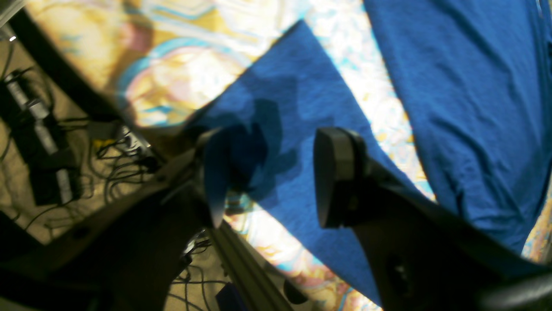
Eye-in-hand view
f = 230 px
the spot at pixel <194, 58> to the spot at pixel <201, 162> dist (millimetres)	78
the spot at pixel <194, 58> distance from viewpoint (millimetres)	133
the spot at pixel <201, 162> distance from lens (millimetres)	86
far object the spot at pixel <495, 185> vs the spot at pixel <369, 137>	spot at pixel <495, 185>
distance the spot at pixel <495, 185> to the spot at pixel <380, 256> (millimetres)	414
estimated 3D distance, the spot at pixel <247, 58> to the spot at pixel <369, 137> (millimetres)	119
the spot at pixel <380, 256> distance to camera (millimetres)	81
